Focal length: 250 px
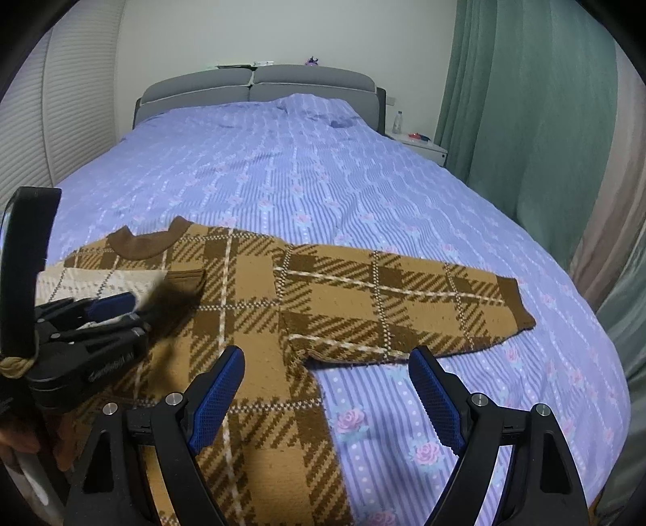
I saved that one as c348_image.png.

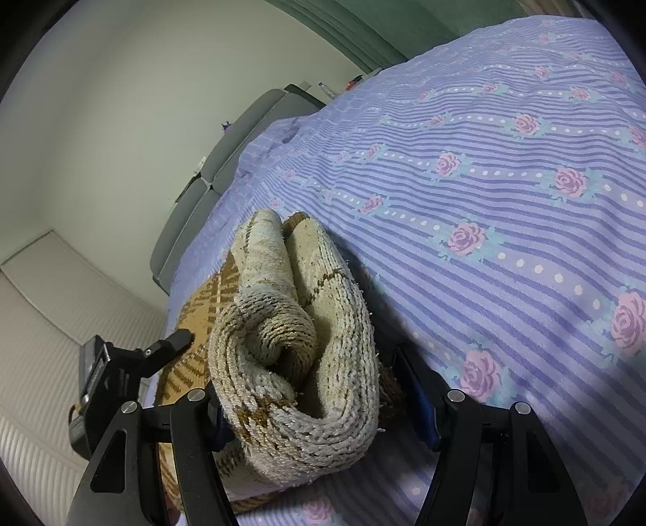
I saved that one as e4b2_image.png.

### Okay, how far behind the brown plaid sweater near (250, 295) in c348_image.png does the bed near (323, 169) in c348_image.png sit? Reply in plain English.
Depth-wise, the bed near (323, 169) in c348_image.png exceeds the brown plaid sweater near (250, 295) in c348_image.png by 0.269 m.

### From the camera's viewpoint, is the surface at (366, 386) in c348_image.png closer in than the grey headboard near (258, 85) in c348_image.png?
Yes.

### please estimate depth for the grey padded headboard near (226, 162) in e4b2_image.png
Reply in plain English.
In camera coordinates, the grey padded headboard near (226, 162) in e4b2_image.png has a depth of 1.488 m.

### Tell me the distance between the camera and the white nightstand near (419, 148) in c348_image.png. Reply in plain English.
From the look of it, the white nightstand near (419, 148) in c348_image.png is 1.652 m from the camera.

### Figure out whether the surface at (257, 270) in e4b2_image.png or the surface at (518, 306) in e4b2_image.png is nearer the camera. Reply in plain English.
In the depth comparison of the surface at (518, 306) in e4b2_image.png and the surface at (257, 270) in e4b2_image.png, the closer one is the surface at (518, 306) in e4b2_image.png.

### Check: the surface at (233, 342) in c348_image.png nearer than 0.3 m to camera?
Yes.

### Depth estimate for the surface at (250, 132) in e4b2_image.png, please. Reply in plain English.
The depth of the surface at (250, 132) in e4b2_image.png is 1.441 m.

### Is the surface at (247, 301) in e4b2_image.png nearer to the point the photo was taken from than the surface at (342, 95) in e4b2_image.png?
Yes.

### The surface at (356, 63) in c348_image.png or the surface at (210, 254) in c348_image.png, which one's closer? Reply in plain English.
Measured from the camera, the closer of the surface at (210, 254) in c348_image.png and the surface at (356, 63) in c348_image.png is the surface at (210, 254) in c348_image.png.

